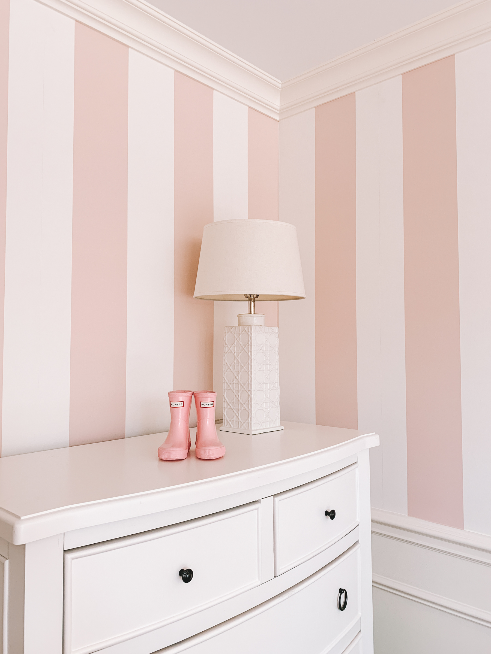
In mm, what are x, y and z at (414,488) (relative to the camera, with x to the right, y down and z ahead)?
(553, 530, 1514)

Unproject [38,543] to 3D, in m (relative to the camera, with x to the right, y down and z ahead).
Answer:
(-0.30, 0.31, 0.67)

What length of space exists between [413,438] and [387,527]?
1.04 ft

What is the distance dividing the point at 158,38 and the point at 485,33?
1.01 metres

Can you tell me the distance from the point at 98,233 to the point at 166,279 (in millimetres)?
263

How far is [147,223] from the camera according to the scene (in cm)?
144

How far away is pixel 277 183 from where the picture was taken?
193 centimetres

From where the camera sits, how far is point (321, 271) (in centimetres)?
178

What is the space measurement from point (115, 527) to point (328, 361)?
3.75ft

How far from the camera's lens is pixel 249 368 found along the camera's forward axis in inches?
52.4

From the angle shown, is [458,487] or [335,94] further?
[335,94]

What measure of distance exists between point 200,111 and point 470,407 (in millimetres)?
1326

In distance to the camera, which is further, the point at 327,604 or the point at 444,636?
the point at 444,636

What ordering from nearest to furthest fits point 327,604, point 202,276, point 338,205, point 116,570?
point 116,570, point 327,604, point 202,276, point 338,205

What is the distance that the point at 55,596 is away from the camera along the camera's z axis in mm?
677

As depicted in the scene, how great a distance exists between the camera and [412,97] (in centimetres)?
157

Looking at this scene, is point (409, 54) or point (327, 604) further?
point (409, 54)

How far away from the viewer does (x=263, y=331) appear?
1365mm

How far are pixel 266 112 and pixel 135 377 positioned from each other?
3.94 ft

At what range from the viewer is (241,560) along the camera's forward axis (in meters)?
0.91

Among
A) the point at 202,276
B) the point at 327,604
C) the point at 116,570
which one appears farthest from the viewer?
the point at 202,276

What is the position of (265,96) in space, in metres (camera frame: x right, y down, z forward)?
(0.08, -0.92, 1.85)

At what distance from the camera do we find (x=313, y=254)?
1806 mm
